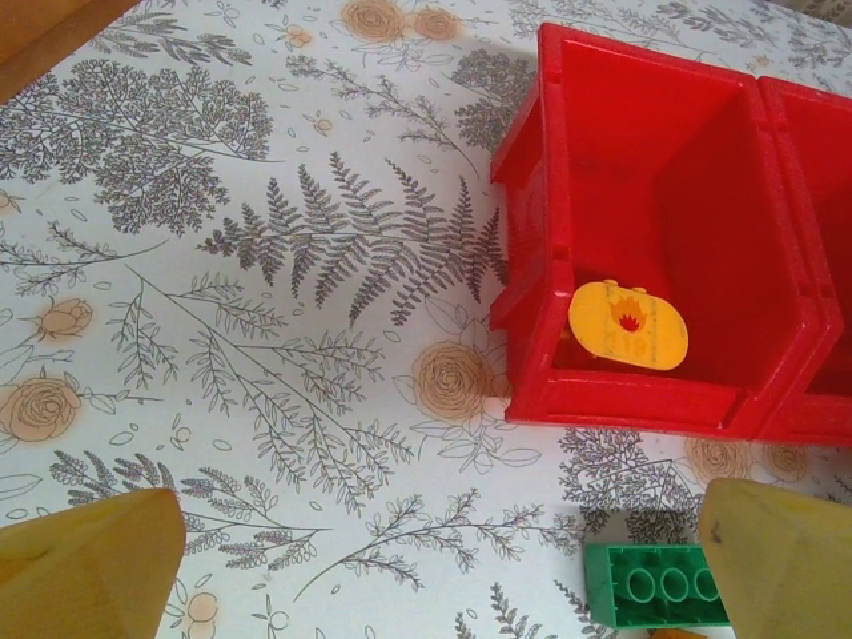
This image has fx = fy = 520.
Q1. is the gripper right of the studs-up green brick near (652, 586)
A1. No

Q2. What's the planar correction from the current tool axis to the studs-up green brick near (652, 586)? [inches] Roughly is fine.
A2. 4in right, 5in down

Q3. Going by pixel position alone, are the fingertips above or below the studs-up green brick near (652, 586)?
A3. Above

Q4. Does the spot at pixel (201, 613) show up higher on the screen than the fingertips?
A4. No

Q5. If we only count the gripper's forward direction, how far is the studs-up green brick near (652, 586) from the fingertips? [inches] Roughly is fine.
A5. 3in

